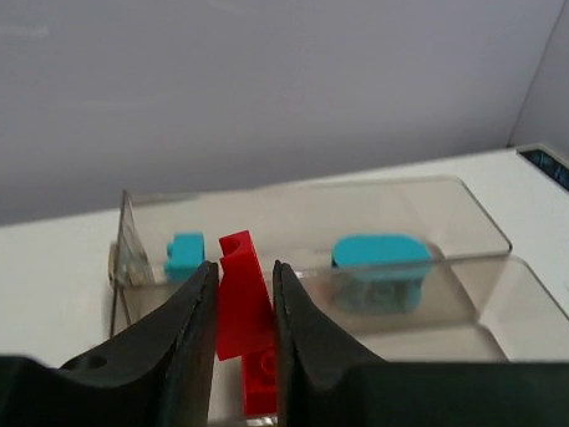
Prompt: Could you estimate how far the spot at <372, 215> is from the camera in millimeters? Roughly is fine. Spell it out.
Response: three hundred fifty-seven millimetres

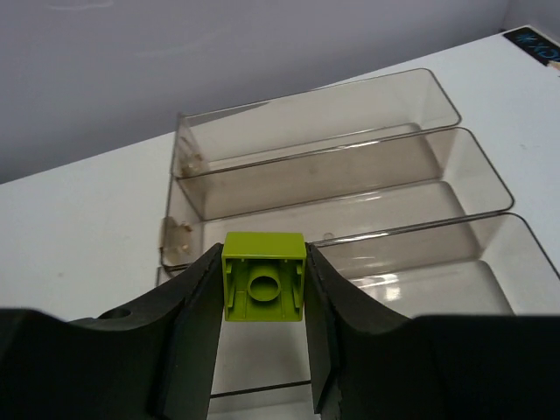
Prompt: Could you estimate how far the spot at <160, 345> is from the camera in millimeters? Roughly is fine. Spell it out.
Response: sixty-four millimetres

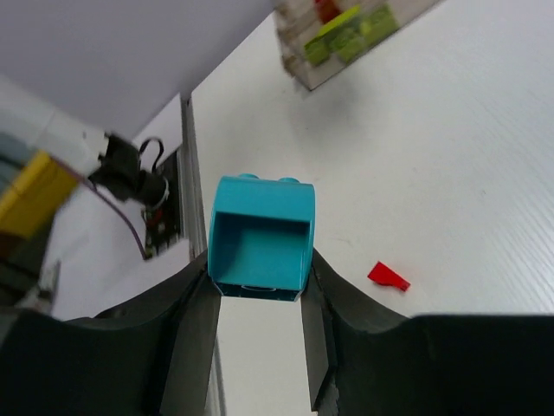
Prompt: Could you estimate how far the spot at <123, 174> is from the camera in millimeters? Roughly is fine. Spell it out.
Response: five hundred fifty-six millimetres

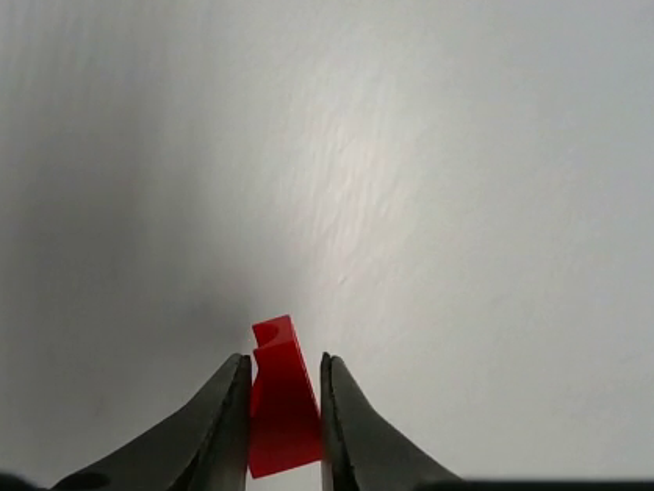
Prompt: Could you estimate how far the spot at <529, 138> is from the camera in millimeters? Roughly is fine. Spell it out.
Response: two hundred twenty-four millimetres

